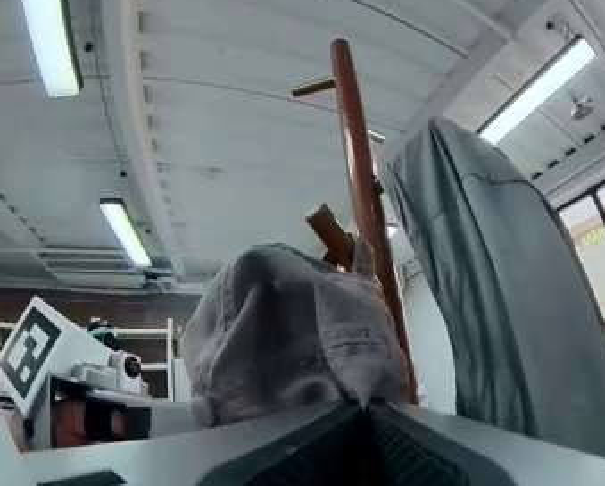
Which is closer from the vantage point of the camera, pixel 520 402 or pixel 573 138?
pixel 520 402

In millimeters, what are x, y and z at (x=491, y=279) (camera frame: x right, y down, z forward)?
(123, 23, 148)

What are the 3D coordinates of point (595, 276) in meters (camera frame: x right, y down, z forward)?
(3.104, 0.293, 1.830)

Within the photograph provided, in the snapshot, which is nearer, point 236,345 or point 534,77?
point 236,345

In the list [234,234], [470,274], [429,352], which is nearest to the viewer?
[470,274]

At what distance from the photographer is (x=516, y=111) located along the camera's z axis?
1272mm

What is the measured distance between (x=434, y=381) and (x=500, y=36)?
4422 millimetres

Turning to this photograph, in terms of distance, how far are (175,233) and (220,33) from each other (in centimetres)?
237.7

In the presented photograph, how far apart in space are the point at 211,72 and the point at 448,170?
1.825 meters

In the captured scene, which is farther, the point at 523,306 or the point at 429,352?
the point at 429,352

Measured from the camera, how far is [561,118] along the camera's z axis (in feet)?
5.340

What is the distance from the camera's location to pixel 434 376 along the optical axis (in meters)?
3.666

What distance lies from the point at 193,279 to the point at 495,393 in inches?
168.33

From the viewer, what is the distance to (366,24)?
4.229 ft

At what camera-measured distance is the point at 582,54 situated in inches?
32.20

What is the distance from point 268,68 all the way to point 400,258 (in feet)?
11.925

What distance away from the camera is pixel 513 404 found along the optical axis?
114mm

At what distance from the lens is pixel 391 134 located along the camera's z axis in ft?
6.708

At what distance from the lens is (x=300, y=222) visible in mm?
3231

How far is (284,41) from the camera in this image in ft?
4.637

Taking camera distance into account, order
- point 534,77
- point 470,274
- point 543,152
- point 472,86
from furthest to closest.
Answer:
point 543,152
point 472,86
point 534,77
point 470,274

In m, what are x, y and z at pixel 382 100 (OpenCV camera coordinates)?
(0.524, -1.019, 1.760)

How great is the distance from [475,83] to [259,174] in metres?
1.840
